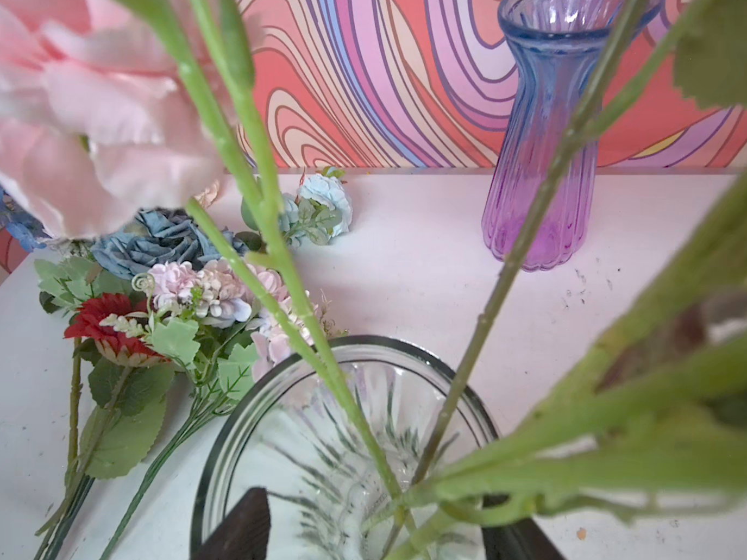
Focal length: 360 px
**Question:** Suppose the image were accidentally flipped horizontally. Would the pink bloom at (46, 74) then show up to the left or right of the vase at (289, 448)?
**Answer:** Right

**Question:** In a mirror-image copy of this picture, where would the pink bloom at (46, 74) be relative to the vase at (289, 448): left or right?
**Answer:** Right

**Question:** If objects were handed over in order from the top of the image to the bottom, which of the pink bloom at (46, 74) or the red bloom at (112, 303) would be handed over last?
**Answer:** The red bloom

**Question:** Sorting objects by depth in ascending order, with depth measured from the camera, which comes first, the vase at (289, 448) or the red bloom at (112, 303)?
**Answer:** The vase

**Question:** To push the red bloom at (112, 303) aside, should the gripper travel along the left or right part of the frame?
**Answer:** Left

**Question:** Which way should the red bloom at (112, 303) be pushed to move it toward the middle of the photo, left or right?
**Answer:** Right

